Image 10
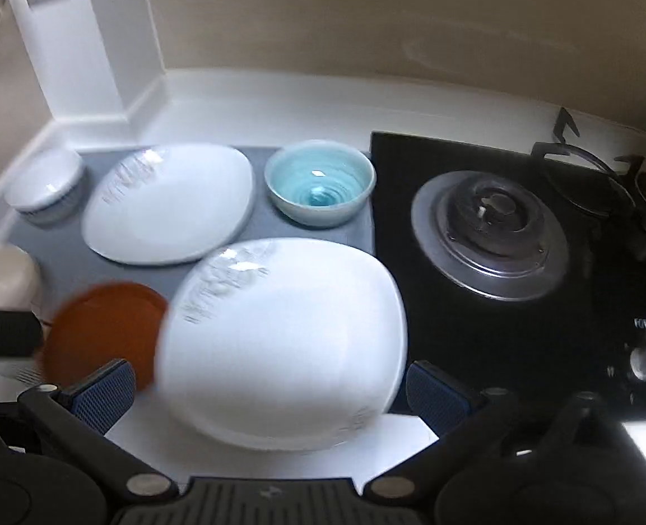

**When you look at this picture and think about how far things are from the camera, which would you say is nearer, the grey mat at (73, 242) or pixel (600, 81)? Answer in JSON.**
{"value": "grey mat at (73, 242)"}

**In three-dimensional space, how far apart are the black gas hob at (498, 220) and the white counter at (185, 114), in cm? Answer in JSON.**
{"value_cm": 51.0}

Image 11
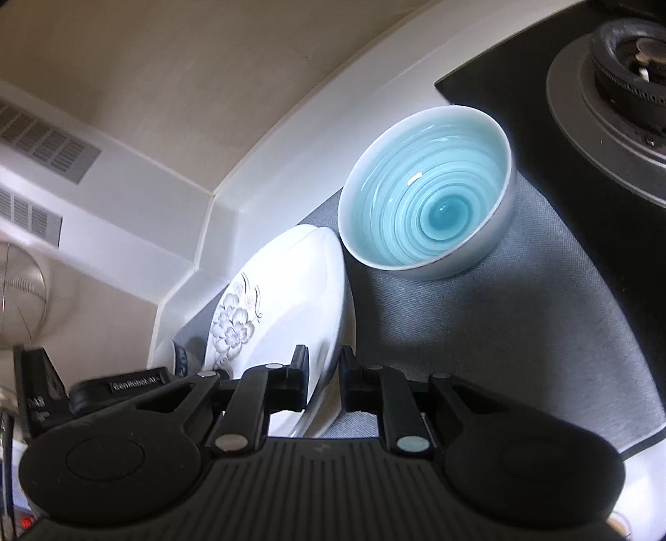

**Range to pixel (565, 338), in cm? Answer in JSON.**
{"value_cm": 11.6}

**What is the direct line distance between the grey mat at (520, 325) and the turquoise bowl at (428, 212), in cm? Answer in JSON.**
{"value_cm": 10.3}

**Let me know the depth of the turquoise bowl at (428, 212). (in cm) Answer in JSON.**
{"value_cm": 20.8}

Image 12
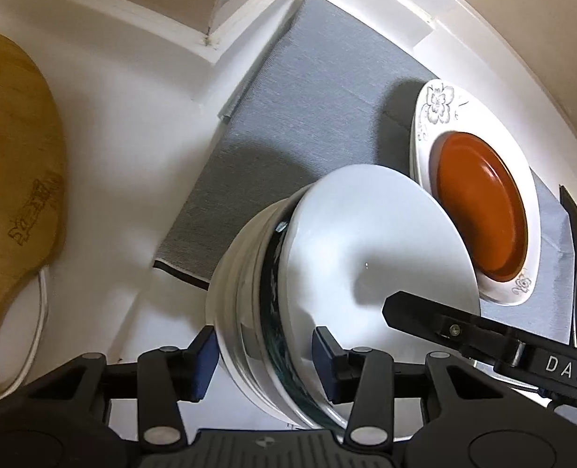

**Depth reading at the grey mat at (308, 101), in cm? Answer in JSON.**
{"value_cm": 26.9}

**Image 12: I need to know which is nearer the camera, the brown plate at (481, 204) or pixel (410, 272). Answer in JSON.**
{"value": "pixel (410, 272)"}

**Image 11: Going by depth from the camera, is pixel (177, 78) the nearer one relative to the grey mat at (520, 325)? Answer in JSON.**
{"value": false}

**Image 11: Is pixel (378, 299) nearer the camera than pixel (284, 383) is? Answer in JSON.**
{"value": false}

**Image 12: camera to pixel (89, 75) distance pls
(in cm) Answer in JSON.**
{"value_cm": 21.3}

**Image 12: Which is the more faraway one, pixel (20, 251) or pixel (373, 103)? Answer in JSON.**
{"value": "pixel (373, 103)"}

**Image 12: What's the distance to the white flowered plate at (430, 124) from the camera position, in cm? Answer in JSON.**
{"value_cm": 29.4}

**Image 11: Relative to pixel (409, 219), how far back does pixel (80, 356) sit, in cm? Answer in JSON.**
{"value_cm": 12.3}

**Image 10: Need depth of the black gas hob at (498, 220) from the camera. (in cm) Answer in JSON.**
{"value_cm": 44.3}

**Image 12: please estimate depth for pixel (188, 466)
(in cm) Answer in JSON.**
{"value_cm": 5.0}

